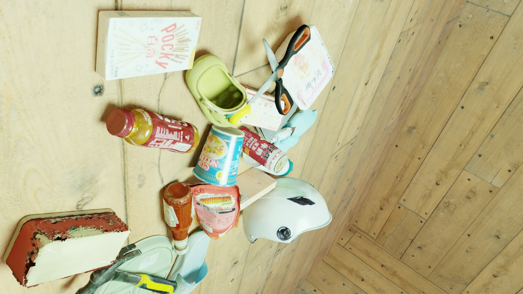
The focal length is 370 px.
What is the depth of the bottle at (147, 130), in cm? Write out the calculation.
Edges: (106, 119), (199, 142)
Physical size across the view ~ 15.6 cm
Size in the image = sqrt((199 - 106)**2 + (142 - 119)**2) = 96 px
Depth = focal length * physical size / size in the image = 370 * 15.6 / 96 = 60.1 cm
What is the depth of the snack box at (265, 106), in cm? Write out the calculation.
Edges: (244, 86), (276, 131)
Physical size across the view ~ 12.3 cm
Size in the image = sqrt((276 - 244)**2 + (131 - 86)**2) = 55 px
Depth = focal length * physical size / size in the image = 370 * 12.3 / 55 = 82.7 cm
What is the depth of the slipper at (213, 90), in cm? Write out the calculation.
Edges: (194, 61), (243, 120)
Physical size across the view ~ 14.2 cm
Size in the image = sqrt((243 - 194)**2 + (120 - 61)**2) = 77 px
Depth = focal length * physical size / size in the image = 370 * 14.2 / 77 = 68.2 cm
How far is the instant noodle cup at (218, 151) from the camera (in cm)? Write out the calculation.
Edges: (223, 127), (214, 185)
Physical size across the view ~ 12.4 cm
Size in the image = sqrt((223 - 214)**2 + (185 - 127)**2) = 59 px
Depth = focal length * physical size / size in the image = 370 * 12.4 / 59 = 77.8 cm
